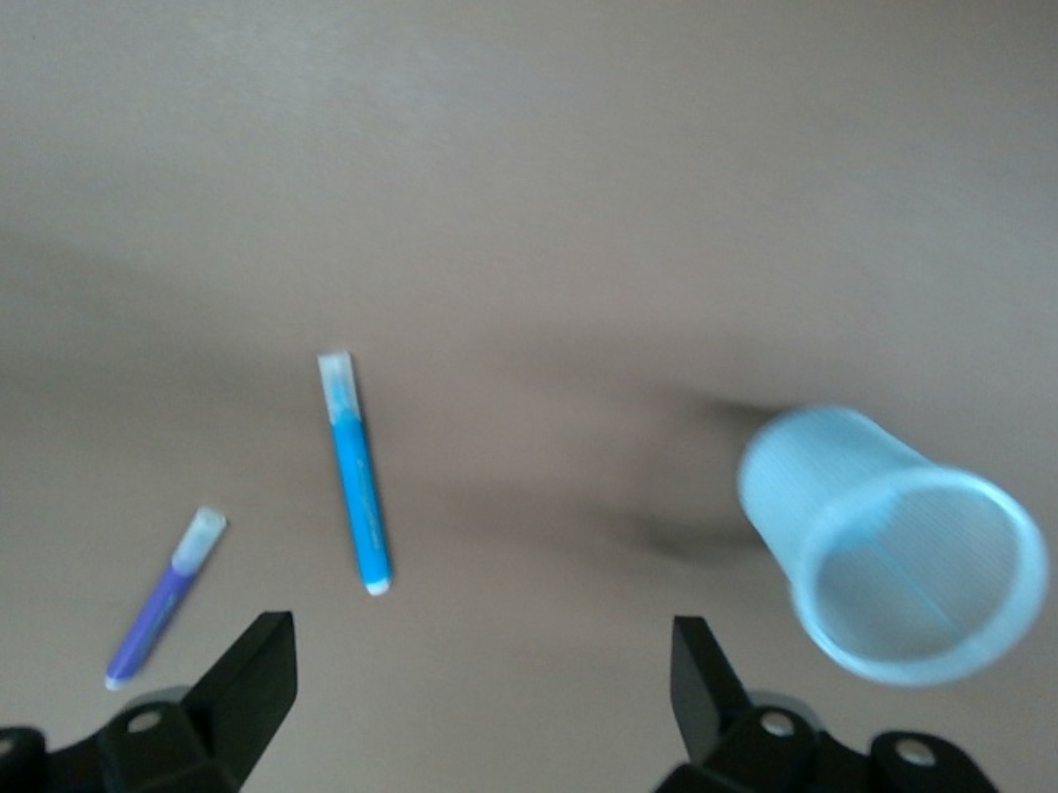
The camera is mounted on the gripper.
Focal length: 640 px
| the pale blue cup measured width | 3 in |
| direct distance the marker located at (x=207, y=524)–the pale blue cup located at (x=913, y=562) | 14 in |
